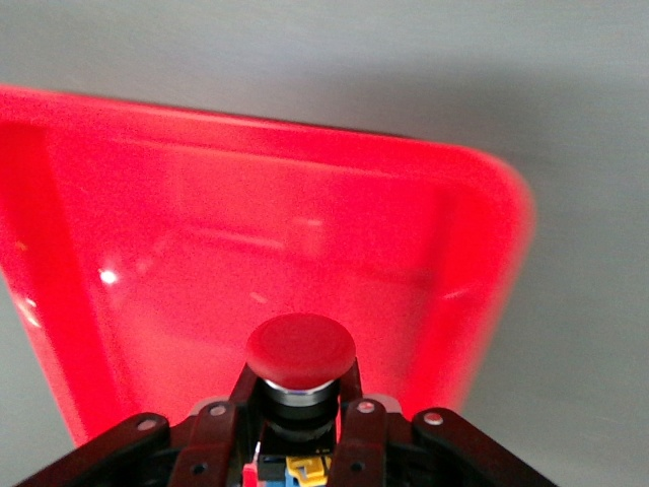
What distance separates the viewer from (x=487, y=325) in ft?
0.757

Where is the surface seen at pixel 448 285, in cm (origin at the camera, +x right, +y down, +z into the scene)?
(6.4, 2.0, 20.7)

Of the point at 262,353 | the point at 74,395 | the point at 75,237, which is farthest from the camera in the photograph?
the point at 74,395

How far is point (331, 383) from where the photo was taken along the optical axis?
5.12 inches

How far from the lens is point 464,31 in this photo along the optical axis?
159 millimetres

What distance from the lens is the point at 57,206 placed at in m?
0.227

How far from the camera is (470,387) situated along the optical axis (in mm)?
259

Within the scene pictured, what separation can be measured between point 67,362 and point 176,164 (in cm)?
17.6

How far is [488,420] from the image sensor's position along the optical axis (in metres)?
0.273

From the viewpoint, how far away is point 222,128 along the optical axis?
176 millimetres

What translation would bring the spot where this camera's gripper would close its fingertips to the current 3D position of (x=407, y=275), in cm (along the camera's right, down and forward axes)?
(5.5, -4.7, 5.5)

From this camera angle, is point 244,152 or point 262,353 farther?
point 244,152

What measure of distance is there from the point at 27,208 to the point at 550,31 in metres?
0.269

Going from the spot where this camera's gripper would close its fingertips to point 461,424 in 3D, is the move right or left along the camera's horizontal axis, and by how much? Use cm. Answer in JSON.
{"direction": "right", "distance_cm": 4.7}

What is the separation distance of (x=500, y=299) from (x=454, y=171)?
0.096 meters

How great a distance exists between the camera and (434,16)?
0.157m

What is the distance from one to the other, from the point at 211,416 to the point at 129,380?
0.232m

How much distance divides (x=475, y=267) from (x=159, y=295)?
0.629 feet

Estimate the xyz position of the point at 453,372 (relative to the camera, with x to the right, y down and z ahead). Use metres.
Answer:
(0.071, 0.070, 0.221)

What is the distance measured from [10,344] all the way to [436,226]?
0.329m

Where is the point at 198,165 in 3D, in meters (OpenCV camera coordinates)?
(-0.067, -0.042, 0.202)

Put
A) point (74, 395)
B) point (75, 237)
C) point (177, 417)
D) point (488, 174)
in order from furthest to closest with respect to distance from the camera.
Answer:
point (177, 417), point (74, 395), point (75, 237), point (488, 174)

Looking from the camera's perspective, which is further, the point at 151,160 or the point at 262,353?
the point at 151,160

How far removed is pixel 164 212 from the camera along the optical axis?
22.0 cm

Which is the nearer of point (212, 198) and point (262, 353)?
point (262, 353)

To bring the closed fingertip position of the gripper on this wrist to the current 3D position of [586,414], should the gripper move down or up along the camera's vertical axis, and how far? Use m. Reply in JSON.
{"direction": "down", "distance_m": 0.048}

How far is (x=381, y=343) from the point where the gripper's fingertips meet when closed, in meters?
0.094
